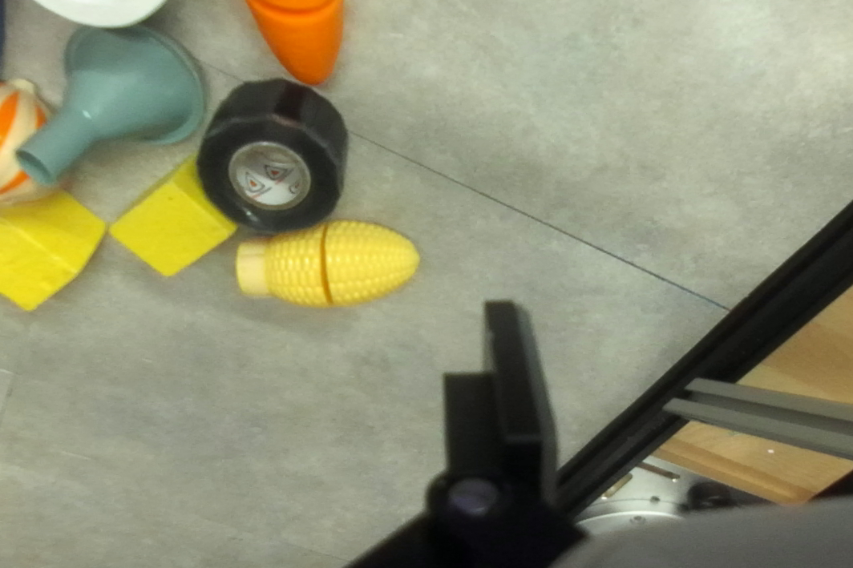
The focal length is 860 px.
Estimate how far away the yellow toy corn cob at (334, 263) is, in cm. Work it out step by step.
Physical size ≈ 8.0 cm
Edge pixels: (236, 267), (419, 260)
Size in pixels = √((419 − 236)² + (267 − 260)²) = 183 px
Depth = focal length × physical size / size in pixels = 860 × 8.0 / 183 = 37.6 cm
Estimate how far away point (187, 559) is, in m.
0.604
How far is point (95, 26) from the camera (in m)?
0.291
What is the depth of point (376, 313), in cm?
43.2
